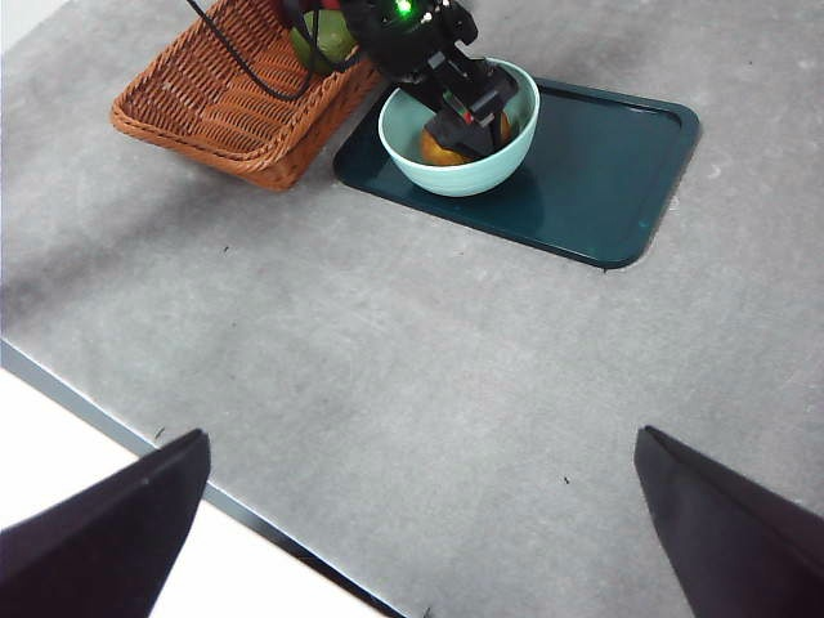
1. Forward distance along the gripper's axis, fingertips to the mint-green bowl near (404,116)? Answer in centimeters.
about 37.4 centimeters
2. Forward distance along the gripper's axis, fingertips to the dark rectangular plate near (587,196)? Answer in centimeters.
about 33.3 centimeters
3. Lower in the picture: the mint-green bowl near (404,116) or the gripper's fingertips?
the gripper's fingertips
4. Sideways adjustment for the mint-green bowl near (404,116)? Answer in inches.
left by 0.5 inches
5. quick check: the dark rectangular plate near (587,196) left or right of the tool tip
right
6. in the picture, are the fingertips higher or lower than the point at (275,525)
higher
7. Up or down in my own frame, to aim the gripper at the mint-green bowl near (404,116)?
up
